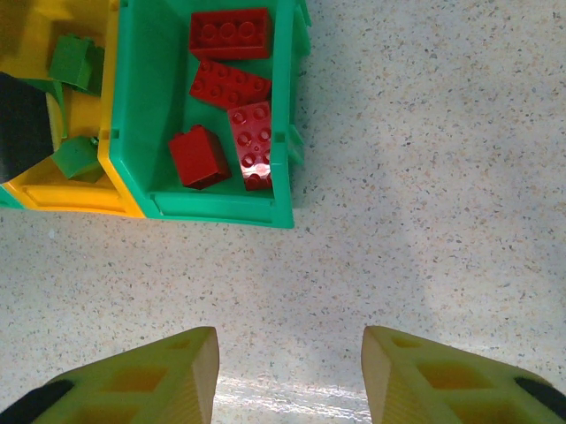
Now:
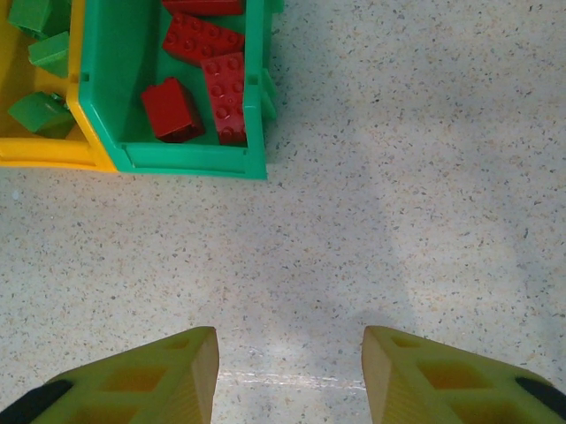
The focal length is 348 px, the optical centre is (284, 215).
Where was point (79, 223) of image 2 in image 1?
[110, 263]
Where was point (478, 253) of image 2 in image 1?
[520, 307]
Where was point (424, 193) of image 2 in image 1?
[459, 240]
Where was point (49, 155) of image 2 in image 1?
[82, 202]
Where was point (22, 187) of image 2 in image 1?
[57, 227]
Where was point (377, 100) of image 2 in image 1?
[408, 143]
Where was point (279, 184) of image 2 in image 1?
[307, 229]
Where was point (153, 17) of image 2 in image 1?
[181, 63]
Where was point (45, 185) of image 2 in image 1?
[78, 226]
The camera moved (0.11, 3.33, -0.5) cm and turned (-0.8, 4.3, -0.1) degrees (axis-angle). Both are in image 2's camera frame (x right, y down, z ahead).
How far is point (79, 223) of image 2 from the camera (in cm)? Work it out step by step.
Same point in image 1: (110, 263)
Lens distortion: small
Without the rotation = (110, 263) rotated by (0.8, -4.3, 0.1) degrees = (76, 260)
Shift in y = 260 - 223 = 37 px
Pixels from centre = 260 - 215 = 45 px
Depth = (focal length × move down - pixels from centre × move ahead) / shift = (348 × 3.33 - 45 × (-0.5)) / 37 = (1158.84 - (-22.5)) / 37 = 1181.34 / 37 = 31.9 cm
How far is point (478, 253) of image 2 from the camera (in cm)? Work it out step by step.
Same point in image 1: (520, 307)
Lens distortion: small
Without the rotation = (520, 307) rotated by (0.8, -4.3, 0.1) degrees = (483, 298)
Shift in y = 298 - 253 = 45 px
Pixels from centre = 298 - 215 = 83 px
Depth = (focal length × move down - pixels from centre × move ahead) / shift = (348 × 3.33 - 83 × (-0.5)) / 45 = (1158.84 - (-41.5)) / 45 = 1200.34 / 45 = 26.7 cm
